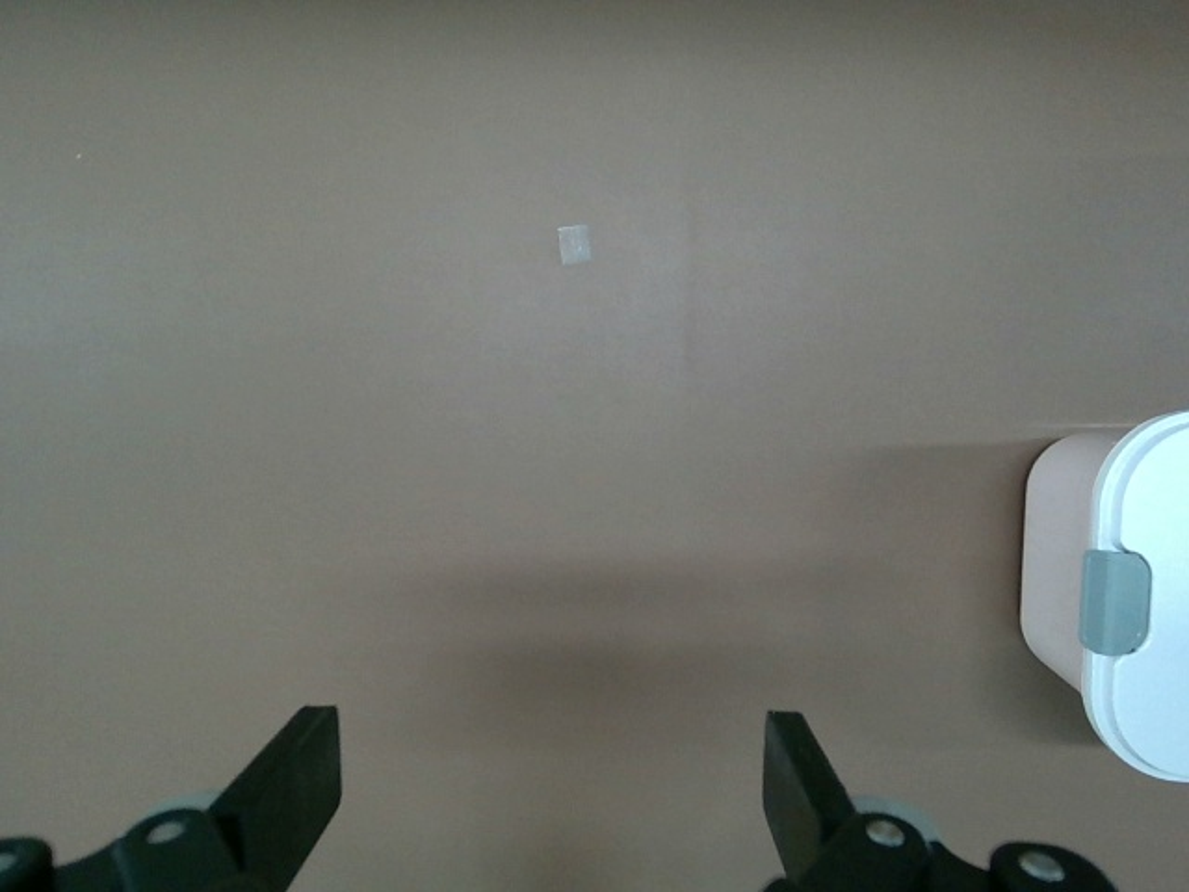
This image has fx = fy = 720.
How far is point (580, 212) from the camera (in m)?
0.55
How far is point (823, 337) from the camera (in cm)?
55.0
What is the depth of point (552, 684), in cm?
59.2
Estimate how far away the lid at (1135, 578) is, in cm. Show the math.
Real span ≈ 21.5 cm
Opposite edges: (1135, 430), (1135, 766)
Span in pixels = 766 − 430 = 336 px
Depth = focal length × real span / span in pixels = 720 × 21.5 / 336 = 46.1 cm
